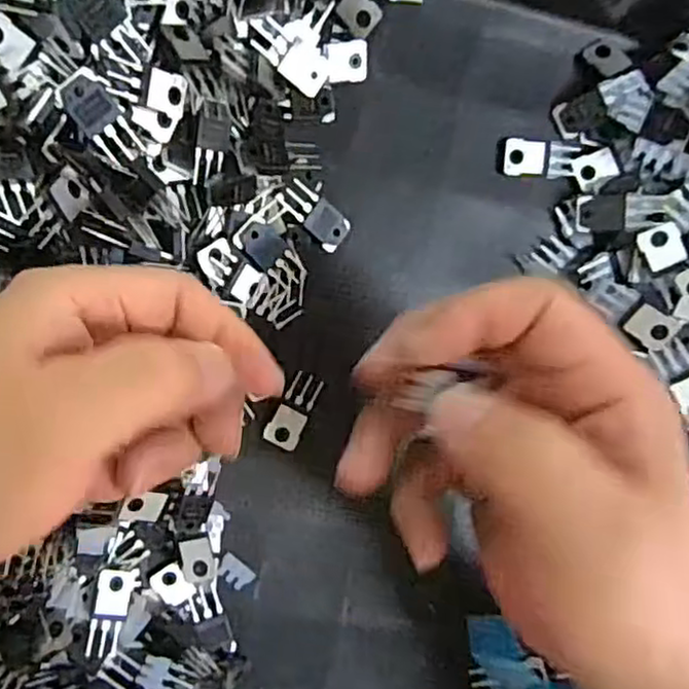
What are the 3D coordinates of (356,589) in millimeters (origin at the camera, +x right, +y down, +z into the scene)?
(4, 115, 333)

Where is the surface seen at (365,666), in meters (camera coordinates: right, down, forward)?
(0.008, 0.151, 0.333)

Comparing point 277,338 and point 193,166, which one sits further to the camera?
point 277,338

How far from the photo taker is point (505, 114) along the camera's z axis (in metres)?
0.327

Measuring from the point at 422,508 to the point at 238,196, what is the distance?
140 mm

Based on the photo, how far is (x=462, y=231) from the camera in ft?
1.075

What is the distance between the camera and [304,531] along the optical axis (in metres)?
0.326

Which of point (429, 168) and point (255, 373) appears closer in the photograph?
point (255, 373)

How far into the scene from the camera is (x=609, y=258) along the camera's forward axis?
32.8 centimetres

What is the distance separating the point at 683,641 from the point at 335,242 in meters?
0.188

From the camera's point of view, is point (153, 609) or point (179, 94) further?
point (153, 609)

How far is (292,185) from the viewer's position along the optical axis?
0.298m

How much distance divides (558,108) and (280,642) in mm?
273

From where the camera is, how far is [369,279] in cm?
32.0

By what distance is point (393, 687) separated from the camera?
0.337 metres

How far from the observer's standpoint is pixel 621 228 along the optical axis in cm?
32.6

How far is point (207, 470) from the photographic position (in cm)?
30.0

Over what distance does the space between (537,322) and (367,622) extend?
188 mm

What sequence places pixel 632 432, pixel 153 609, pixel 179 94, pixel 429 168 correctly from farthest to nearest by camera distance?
1. pixel 429 168
2. pixel 153 609
3. pixel 179 94
4. pixel 632 432

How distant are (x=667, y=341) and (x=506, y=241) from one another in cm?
7.8

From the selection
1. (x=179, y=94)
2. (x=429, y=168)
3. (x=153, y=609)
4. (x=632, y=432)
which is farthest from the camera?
(x=429, y=168)

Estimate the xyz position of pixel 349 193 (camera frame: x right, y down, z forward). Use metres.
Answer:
(0.000, -0.066, 0.312)

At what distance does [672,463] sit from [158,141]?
0.203 m
